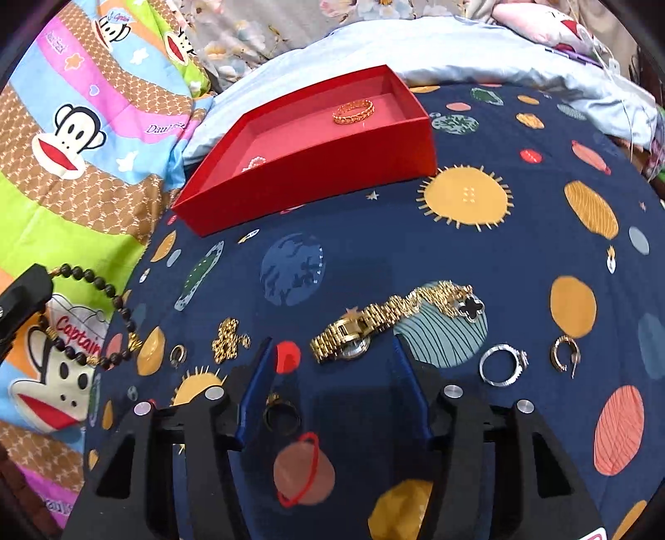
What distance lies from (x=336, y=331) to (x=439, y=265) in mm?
68

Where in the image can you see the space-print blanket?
[498,258]

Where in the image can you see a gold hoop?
(565,356)

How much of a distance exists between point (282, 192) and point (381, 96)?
9.70 inches

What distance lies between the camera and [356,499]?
0.286 feet

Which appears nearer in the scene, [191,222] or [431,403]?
[431,403]

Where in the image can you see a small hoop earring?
[177, 354]

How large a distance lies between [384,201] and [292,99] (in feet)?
0.91

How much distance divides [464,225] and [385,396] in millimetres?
111

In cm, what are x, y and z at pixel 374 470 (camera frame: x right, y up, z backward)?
(1.9, -8.8, -9.4)

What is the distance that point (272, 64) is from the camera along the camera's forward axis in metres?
0.71

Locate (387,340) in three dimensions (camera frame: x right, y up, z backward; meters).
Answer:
(0.027, -0.031, -0.128)

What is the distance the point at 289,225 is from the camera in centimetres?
19.9

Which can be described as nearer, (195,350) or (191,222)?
(195,350)

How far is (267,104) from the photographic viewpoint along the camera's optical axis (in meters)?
0.33

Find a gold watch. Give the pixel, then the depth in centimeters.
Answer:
[353,335], 12.3 centimeters

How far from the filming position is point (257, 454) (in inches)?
4.50

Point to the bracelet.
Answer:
(89, 314)

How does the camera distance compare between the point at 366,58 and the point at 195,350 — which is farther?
the point at 366,58

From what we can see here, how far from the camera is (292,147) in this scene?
0.29 meters

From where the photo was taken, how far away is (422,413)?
0.233 feet

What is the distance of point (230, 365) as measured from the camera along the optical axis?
0.15 metres

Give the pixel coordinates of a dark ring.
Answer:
(282,417)
